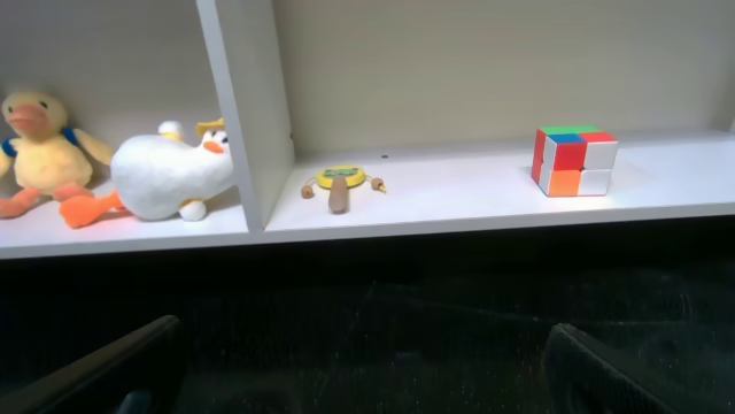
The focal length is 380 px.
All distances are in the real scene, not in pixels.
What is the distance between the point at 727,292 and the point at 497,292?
0.19 meters

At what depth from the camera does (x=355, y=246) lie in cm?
42.9

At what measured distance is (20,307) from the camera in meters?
0.40

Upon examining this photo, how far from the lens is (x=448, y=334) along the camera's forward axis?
1.021 ft

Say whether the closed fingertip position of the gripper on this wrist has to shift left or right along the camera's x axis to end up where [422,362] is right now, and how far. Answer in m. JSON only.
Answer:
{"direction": "right", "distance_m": 0.043}

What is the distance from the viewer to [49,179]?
0.38 m

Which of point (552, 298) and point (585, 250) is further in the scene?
point (585, 250)

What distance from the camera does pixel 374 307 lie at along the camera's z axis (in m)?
0.34

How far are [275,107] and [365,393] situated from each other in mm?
269

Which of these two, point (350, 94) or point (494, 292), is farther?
point (350, 94)

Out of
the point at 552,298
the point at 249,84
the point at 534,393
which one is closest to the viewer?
the point at 534,393

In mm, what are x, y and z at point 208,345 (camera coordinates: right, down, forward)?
(-135, 116, 322)

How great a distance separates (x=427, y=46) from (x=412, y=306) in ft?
0.88

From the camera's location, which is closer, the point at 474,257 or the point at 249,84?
the point at 249,84

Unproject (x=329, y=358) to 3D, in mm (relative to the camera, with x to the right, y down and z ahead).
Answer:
(-29, 118, 301)

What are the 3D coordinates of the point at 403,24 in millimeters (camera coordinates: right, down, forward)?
(40, -194, 391)

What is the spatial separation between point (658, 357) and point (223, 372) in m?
0.33

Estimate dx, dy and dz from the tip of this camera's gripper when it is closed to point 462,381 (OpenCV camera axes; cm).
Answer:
(7.0, 9.3, 17.3)

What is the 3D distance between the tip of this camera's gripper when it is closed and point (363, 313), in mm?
249

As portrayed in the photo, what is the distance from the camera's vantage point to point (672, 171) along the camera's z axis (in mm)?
345

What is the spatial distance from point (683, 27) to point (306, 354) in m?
0.50

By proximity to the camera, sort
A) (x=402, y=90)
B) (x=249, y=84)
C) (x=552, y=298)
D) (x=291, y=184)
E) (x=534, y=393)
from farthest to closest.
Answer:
(x=402, y=90), (x=291, y=184), (x=552, y=298), (x=249, y=84), (x=534, y=393)

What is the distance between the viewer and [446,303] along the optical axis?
343mm

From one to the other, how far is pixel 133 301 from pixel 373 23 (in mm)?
379

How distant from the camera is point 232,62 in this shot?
263 mm

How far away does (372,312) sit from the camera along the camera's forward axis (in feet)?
1.12

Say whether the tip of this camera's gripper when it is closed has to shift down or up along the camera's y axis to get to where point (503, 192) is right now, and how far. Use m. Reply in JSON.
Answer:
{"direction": "up", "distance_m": 0.047}
